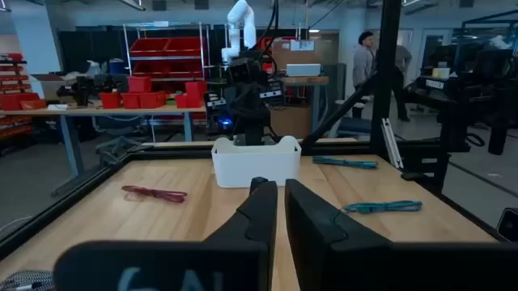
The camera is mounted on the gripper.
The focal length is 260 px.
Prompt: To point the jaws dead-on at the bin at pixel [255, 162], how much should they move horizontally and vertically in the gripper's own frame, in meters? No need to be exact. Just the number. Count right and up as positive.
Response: [-0.02, -0.16]

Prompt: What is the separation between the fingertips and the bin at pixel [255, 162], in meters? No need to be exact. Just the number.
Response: 0.44

